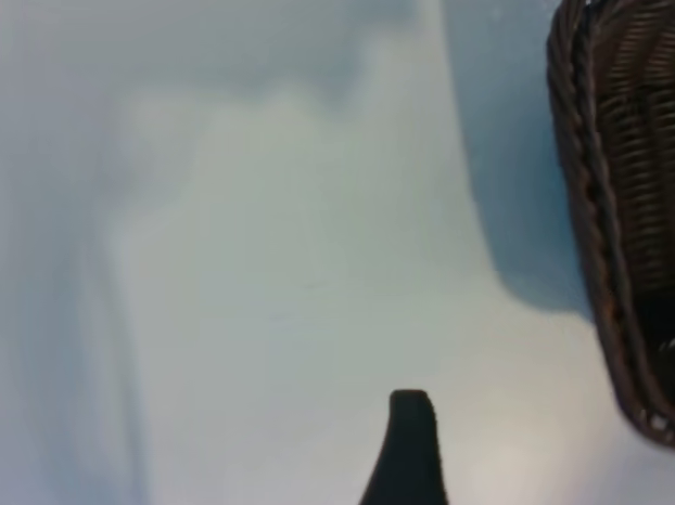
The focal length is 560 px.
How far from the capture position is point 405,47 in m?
0.263

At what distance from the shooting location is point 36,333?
0.899 ft

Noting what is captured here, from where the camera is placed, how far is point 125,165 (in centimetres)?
26.3

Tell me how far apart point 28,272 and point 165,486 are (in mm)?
125

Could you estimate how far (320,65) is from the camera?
0.866 ft

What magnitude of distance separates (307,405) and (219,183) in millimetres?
117

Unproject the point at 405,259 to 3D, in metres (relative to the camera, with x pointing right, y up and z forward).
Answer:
(0.033, -0.003, 0.274)

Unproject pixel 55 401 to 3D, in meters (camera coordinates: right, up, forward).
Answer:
(-0.138, -0.073, 0.279)

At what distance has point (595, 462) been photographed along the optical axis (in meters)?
0.315

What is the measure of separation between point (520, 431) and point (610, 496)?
0.068m

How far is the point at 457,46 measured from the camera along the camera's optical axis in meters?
0.271

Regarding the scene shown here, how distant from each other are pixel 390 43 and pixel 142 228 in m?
0.146

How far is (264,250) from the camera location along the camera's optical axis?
269mm

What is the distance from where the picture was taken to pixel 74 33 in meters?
0.257

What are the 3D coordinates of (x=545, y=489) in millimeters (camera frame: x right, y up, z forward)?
(114, -130, 313)

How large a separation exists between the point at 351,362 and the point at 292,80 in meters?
0.139

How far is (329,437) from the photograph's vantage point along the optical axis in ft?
0.930

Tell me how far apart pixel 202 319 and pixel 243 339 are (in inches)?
0.88
